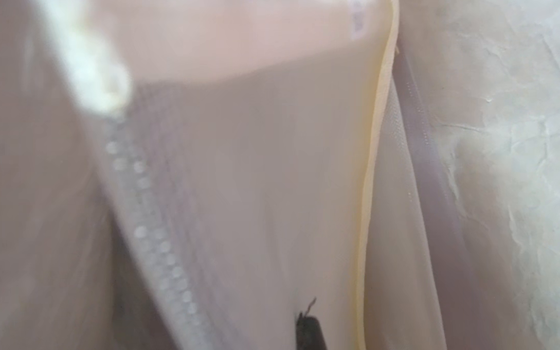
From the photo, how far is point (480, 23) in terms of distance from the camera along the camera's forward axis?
0.15 m

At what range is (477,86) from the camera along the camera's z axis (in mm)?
170

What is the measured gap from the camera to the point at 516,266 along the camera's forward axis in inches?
6.82

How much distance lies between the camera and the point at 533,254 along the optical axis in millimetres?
166

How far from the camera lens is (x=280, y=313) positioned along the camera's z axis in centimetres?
8.5

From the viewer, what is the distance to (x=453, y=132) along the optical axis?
196 millimetres

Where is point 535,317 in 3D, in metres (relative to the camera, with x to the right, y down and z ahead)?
(0.122, 0.063, 0.167)

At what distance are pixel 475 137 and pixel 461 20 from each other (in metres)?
0.07

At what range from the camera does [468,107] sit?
181mm

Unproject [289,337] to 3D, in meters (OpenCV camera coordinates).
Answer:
(0.002, 0.035, 0.084)

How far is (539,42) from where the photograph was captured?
0.463ft

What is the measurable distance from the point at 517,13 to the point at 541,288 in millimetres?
118

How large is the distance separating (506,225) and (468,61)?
81 millimetres
